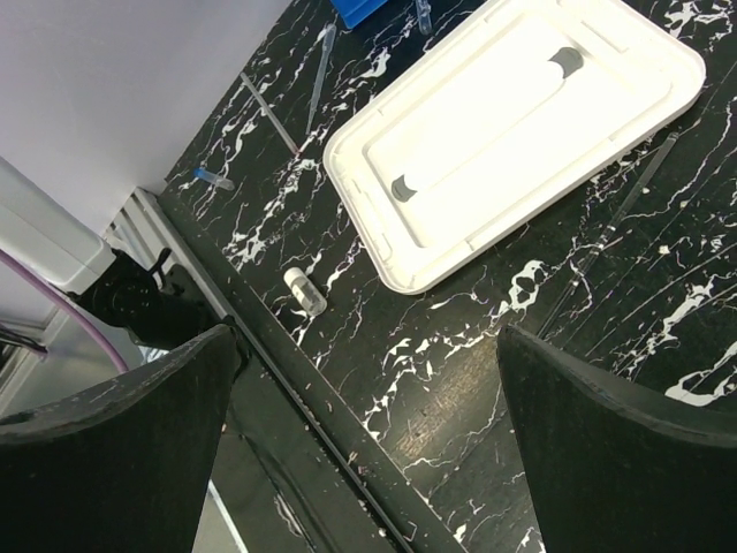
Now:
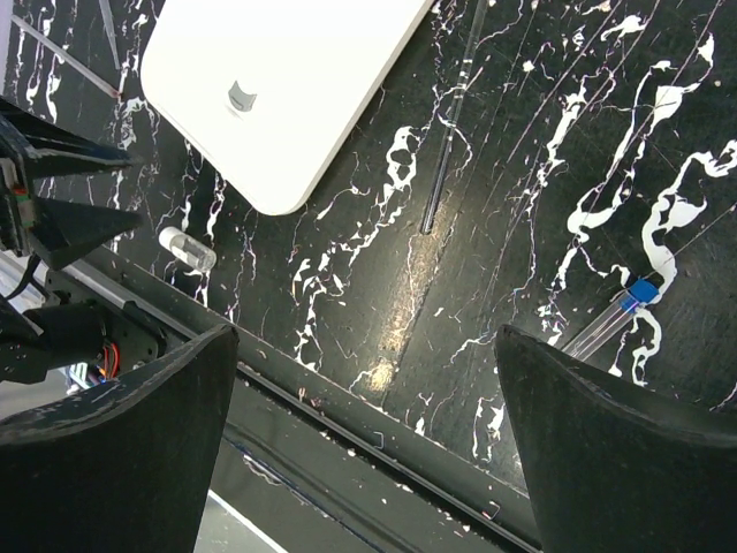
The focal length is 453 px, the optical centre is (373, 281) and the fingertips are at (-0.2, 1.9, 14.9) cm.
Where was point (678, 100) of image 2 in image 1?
out of view
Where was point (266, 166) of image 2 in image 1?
[403, 249]
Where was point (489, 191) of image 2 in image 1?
[598, 340]
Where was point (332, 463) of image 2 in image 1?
[359, 536]
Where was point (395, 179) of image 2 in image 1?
[514, 300]
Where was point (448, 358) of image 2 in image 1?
[510, 476]
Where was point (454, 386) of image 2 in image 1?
[507, 505]
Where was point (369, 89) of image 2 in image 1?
[518, 221]
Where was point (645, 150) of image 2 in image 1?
out of view
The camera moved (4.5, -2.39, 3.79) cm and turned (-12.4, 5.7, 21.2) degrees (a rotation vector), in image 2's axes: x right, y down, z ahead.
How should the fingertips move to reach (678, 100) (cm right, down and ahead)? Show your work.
Same point in image 1: out of view, so can't triangulate
Depth by eye ≈ 24.3 cm
Right of the camera ≈ 16.7 cm
Down from the camera ≈ -9.8 cm
From the fingertips = (right, down, depth) - fingertips = (16.7, -9.8, 24.3) - (-0.2, 1.9, 14.9) = (16.9, -11.7, 9.4) cm
Is that point where the fingertips would close? no
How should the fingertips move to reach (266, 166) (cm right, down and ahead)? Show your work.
Same point in image 1: (403, 249)
Lens distortion: small
Without the rotation = (403, 249) rotated by (12.4, -5.7, -21.2) degrees = (326, 149)
Parallax in x = 326 - 266 = 60 px
Pixels from centre = 326 - 373 = -47 px
Depth = (focal length × move right - pixels from centre × move ahead) / parallax = (453 × 4.5 - (-47) × 3.79) / 60 = (2038.5 - (-178.13)) / 60 = 2216.63 / 60 = 36.9 cm
Right of the camera = (x - centre x) × depth / focal length = (266 - 373) × 36.9 / 453 = -8.7 cm
Down from the camera = (y - centre y) × depth / focal length = (166 - 281) × 36.9 / 453 = -9.4 cm
From the fingertips = (right, down, depth) - fingertips = (-8.7, -9.4, 36.9) - (-0.2, 1.9, 14.9) = (-8.5, -11.3, 22.0) cm
Is that point where the fingertips would close? no
